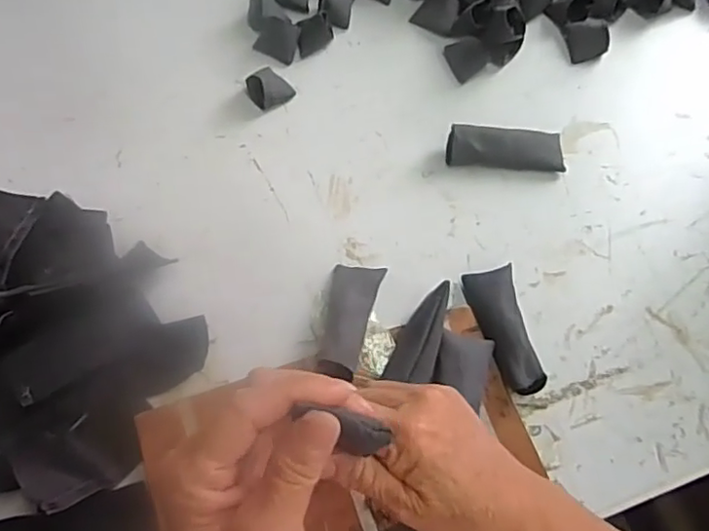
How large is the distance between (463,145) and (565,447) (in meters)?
0.268

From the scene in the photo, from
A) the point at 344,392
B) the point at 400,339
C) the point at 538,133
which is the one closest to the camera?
the point at 344,392

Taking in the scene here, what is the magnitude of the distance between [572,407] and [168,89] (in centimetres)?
46.5

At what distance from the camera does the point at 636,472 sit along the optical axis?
453mm

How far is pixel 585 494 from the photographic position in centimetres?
44.3

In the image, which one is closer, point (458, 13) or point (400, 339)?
point (400, 339)

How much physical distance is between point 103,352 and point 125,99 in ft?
0.862

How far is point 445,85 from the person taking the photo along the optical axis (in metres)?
0.599

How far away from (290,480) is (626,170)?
47.9 centimetres

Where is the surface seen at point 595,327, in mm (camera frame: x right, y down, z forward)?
(199, 52, 502)

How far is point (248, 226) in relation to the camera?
1.714ft

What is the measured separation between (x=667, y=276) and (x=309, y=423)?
1.398 ft

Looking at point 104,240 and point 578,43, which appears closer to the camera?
point 104,240

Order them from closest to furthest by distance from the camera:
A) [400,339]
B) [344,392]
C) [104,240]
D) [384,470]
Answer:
[344,392], [384,470], [400,339], [104,240]

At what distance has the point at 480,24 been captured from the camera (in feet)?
1.975

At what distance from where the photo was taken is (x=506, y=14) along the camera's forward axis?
22.73 inches

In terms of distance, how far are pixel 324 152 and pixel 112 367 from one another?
0.869ft

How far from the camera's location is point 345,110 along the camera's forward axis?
579 millimetres

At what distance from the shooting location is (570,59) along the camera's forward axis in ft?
2.030

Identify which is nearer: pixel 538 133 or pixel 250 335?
pixel 250 335

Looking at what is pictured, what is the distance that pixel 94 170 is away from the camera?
53.6 cm

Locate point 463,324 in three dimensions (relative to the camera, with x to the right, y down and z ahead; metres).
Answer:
(0.087, 0.048, 0.481)

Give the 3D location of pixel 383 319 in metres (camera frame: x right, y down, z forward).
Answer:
(0.023, 0.044, 0.493)
